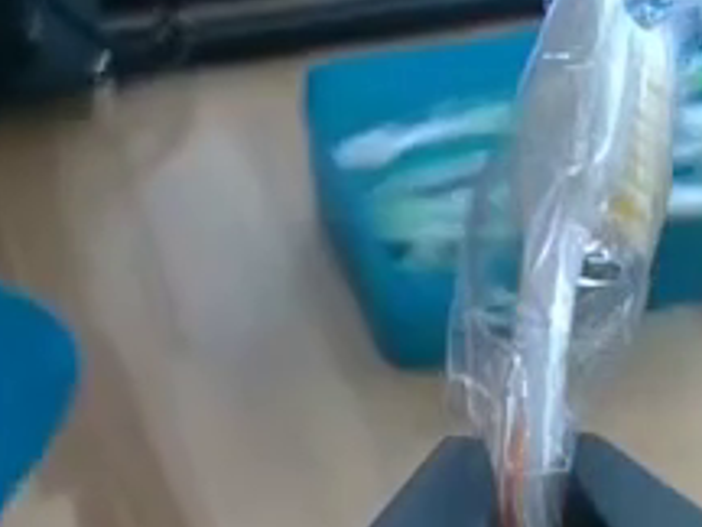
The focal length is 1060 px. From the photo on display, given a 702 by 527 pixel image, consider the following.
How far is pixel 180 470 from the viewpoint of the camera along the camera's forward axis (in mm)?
386

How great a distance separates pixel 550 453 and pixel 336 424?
314 mm

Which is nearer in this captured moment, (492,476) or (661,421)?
(492,476)

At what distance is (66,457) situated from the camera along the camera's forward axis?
0.387 metres

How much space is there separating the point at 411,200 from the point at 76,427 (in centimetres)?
15.4

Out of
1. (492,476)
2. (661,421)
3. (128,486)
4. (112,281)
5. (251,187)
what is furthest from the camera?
(251,187)

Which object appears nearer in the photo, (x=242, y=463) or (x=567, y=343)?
(x=567, y=343)

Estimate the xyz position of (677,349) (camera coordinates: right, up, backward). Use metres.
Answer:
(0.139, -0.037, -0.437)

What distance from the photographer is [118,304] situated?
436 millimetres

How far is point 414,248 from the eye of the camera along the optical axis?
392 millimetres

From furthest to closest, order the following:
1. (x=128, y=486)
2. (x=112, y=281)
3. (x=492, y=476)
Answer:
(x=112, y=281) > (x=128, y=486) > (x=492, y=476)

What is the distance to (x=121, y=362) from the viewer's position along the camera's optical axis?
1.368 ft

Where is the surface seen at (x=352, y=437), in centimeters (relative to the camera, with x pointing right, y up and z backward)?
(0.1, -6.6, -40.0)

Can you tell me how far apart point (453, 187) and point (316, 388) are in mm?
98

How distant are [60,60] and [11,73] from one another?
0.88 inches

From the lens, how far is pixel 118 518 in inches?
14.62

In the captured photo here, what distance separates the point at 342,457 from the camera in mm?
394

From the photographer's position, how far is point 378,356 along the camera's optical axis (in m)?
0.427

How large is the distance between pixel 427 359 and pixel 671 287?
110mm

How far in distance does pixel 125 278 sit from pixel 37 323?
0.040 meters

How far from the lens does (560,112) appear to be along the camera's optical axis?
107mm

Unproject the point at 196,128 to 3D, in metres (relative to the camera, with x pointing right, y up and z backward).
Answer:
(-0.072, 0.064, -0.512)

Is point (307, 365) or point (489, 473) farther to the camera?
point (307, 365)
